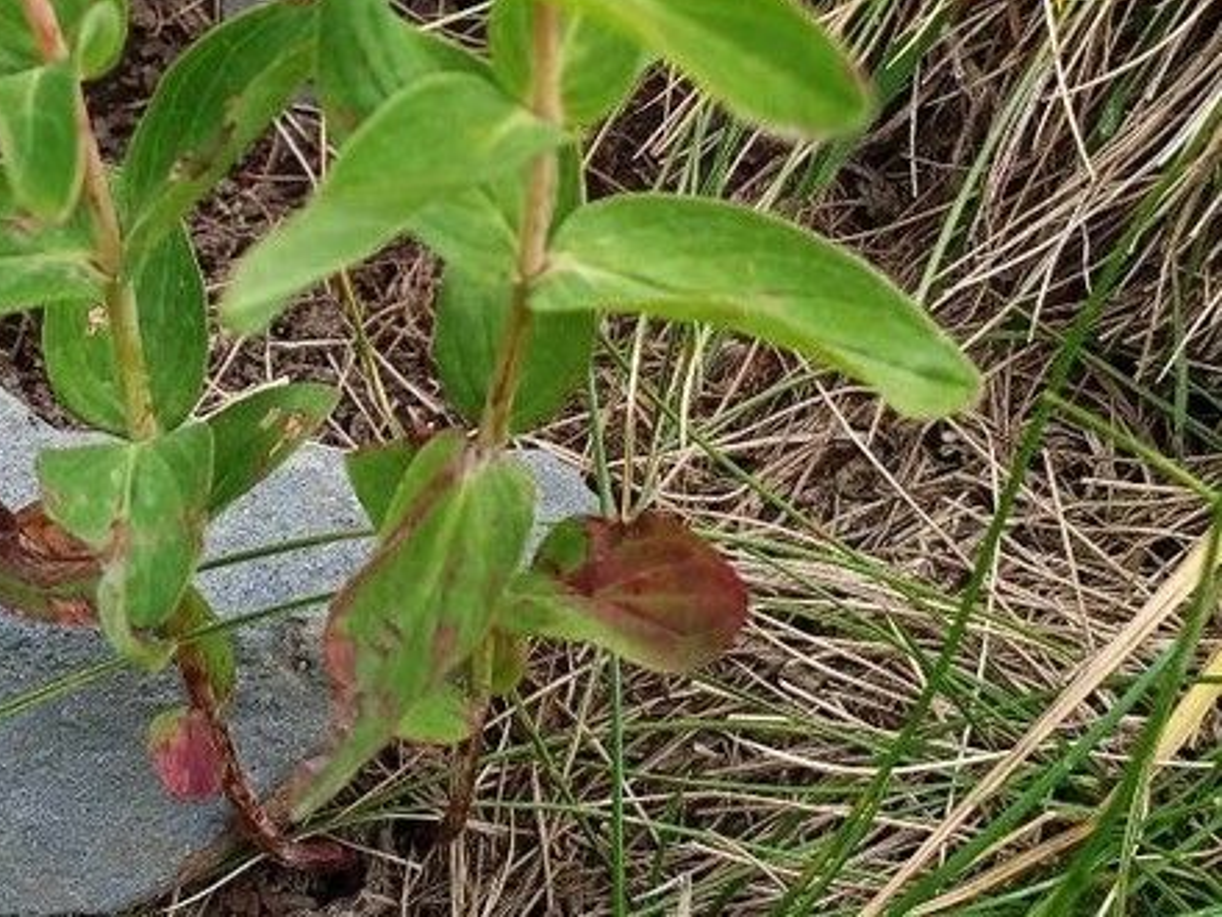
what depth is the plant stalk at (95,182) at
[A] 107.2 centimetres [B] 52.1 centimetres [C] 220.5 centimetres [D] 25.3 centimetres
Answer: [D]
What would the green leaf at (756,290) measure tip to tip?
[A] 4.3 centimetres [B] 6.3 centimetres [C] 9.1 centimetres [D] 3.0 centimetres
Answer: [D]
What's the range from the camera to the red-tinged leaf at (420,598)?
[A] 109.2 centimetres [B] 52.3 centimetres [C] 25.0 centimetres
Answer: [C]
